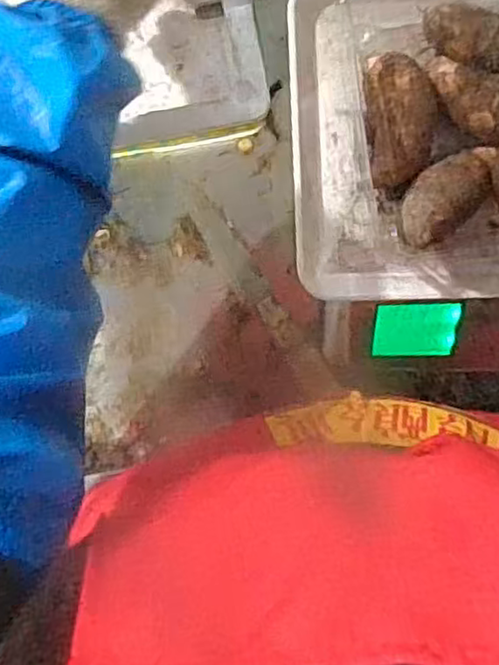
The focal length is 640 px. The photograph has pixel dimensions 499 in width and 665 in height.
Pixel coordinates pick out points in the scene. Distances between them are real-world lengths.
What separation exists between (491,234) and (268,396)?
0.199 m

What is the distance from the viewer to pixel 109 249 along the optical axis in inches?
20.02

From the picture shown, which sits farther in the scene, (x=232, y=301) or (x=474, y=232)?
(x=232, y=301)

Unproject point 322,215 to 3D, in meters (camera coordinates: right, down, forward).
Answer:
(0.047, -0.079, 0.426)

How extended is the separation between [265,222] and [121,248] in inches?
4.61

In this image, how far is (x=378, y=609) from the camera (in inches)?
8.09

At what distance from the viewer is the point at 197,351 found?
524 mm

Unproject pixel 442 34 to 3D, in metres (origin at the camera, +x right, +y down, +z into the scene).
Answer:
(0.117, -0.180, 0.376)

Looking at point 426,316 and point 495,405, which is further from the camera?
point 495,405

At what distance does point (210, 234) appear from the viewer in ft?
1.656

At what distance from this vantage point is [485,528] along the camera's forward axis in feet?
0.779

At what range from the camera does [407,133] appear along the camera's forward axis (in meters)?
0.382

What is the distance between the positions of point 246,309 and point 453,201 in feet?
0.618

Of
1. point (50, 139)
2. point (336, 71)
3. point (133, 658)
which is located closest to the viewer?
point (133, 658)

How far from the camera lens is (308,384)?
1.666 feet

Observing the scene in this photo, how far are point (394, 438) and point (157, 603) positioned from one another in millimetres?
202

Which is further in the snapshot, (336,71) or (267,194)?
(267,194)

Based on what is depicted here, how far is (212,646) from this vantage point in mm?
203

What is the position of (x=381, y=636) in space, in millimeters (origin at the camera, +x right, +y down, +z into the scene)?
(33, 77, 196)

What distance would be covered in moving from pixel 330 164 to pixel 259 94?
0.221ft

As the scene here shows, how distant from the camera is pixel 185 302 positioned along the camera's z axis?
516 millimetres

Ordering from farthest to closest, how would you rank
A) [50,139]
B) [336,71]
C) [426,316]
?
[426,316] → [336,71] → [50,139]

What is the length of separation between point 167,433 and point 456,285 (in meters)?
0.250
